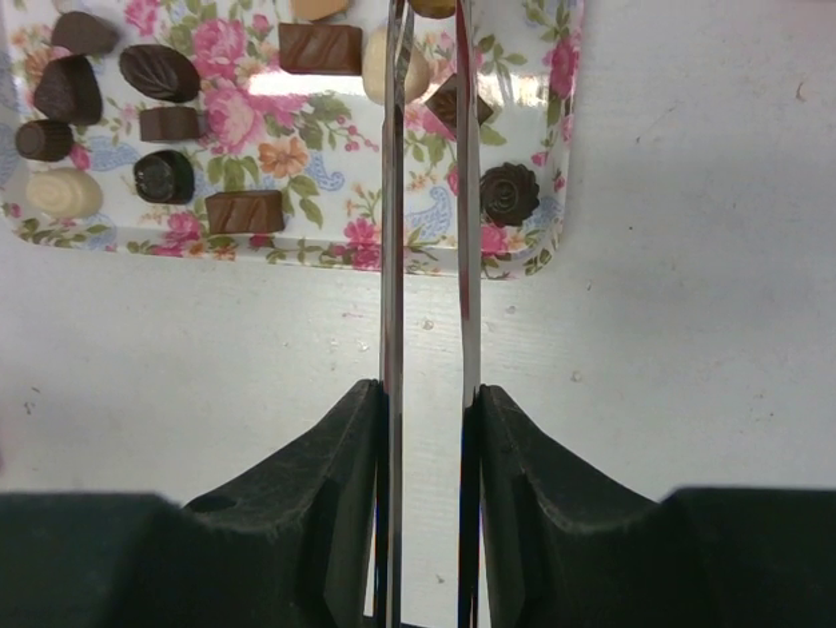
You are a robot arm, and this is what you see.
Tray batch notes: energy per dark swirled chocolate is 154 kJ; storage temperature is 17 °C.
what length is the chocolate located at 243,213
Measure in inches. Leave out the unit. 1.4
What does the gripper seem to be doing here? It seems to be picking up or placing a chocolate at the floral tray.
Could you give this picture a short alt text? A two-fingered gripper reaches over assorted chocolates on a floral tray set on a white surface.
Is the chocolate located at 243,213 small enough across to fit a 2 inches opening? Yes.
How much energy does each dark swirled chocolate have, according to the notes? 154 kJ
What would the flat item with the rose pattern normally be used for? Serving or carrying food
